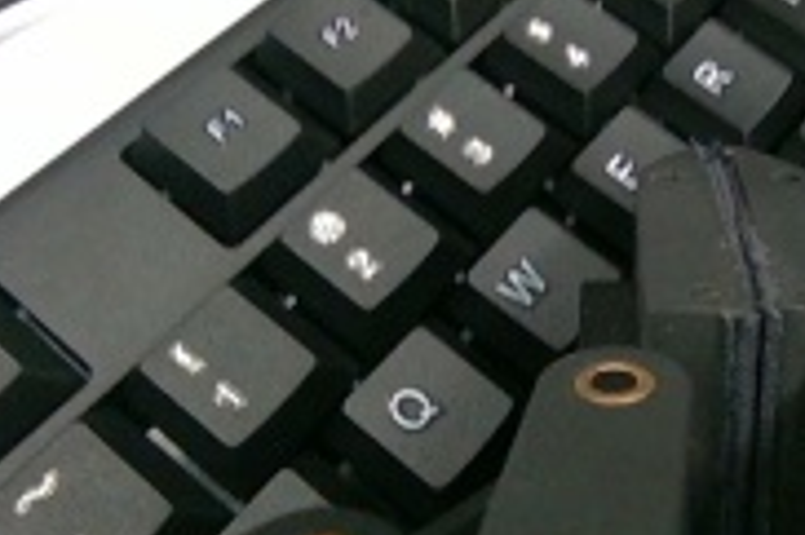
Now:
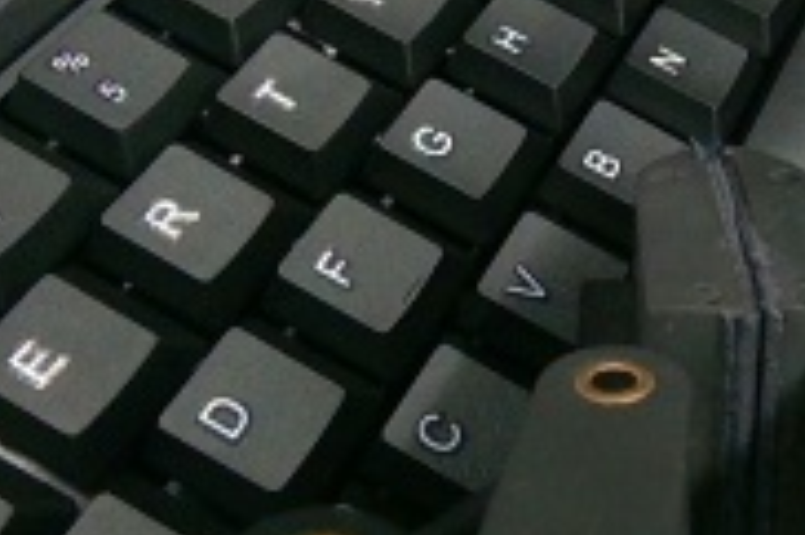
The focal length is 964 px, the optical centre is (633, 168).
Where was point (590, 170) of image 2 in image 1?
out of view
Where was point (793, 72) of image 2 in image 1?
out of view
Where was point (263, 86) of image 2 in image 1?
out of view
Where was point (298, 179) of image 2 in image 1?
[804, 66]
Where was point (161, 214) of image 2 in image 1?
[707, 77]
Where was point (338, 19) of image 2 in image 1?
out of view
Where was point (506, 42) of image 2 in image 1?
out of view
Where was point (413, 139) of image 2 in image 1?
out of view
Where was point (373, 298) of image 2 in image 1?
out of view
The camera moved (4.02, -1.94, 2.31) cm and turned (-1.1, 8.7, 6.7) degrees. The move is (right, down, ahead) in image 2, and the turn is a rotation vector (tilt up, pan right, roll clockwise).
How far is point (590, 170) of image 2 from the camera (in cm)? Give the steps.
In image 1: out of view, so can't triangulate
Depth ≈ 11.9 cm
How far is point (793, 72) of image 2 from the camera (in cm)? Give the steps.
In image 1: out of view, so can't triangulate
Depth ≈ 13.4 cm
